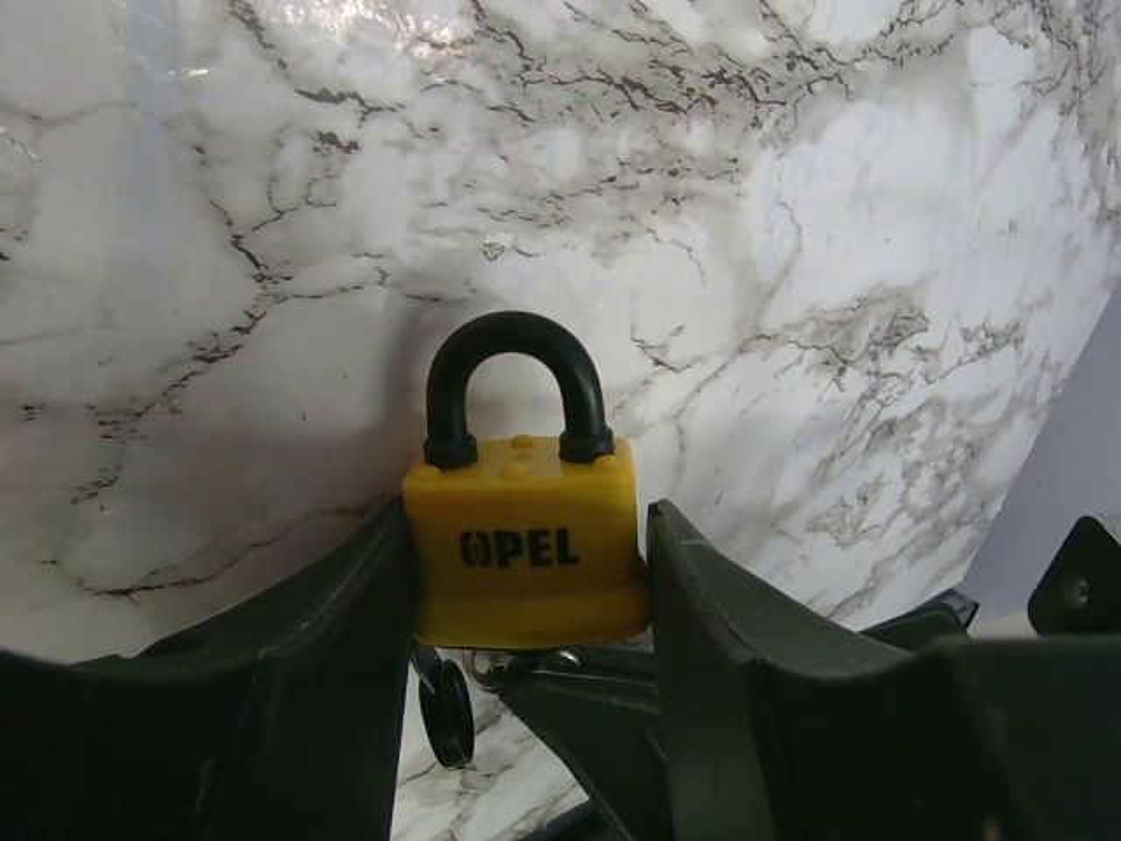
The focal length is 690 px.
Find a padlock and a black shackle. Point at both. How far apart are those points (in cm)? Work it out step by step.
Padlock: at (522, 521), depth ≈ 12.4 cm
Black shackle: at (528, 333), depth ≈ 12.3 cm
Gap in the image plane ≈ 3.4 cm
Depth gap = 12.4 - 12.3 = 0.1 cm
Straight-line distance = √(gap in the image plane² + depth gap²) = √(3.4² + 0.1²) = 3.4 cm
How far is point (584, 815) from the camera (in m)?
0.283
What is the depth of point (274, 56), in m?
0.099
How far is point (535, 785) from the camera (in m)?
0.247
